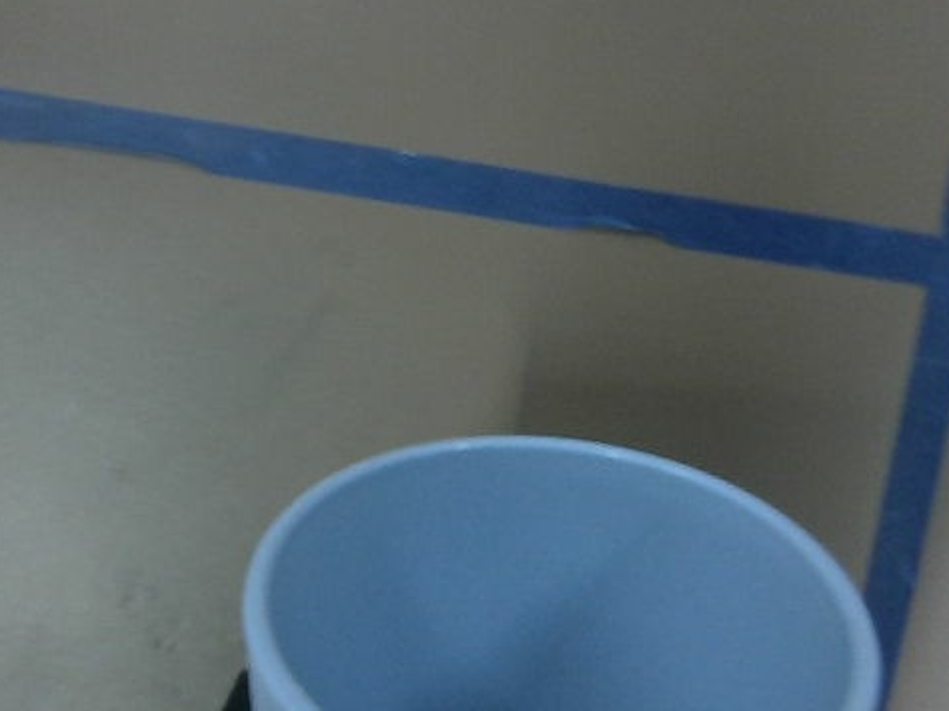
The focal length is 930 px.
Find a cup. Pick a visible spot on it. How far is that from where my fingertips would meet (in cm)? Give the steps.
Where the fingertips would meet: pixel (524, 696), depth ≈ 16.0 cm
Cup: pixel (520, 638), depth ≈ 15.9 cm
Forward = object depth - fingertip depth = 15.9 - 16.0 = -0.1 cm
Right of the fingertips ≈ -0.1 cm
Down from the fingertips ≈ -1.1 cm
Total distance = √(forward² + right² + down²) = √((-0.1)² + (-0.1)² + (-1.1)²) = 1.1 cm
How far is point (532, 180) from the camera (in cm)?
17.7
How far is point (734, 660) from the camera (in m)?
0.144
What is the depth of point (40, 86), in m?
0.177
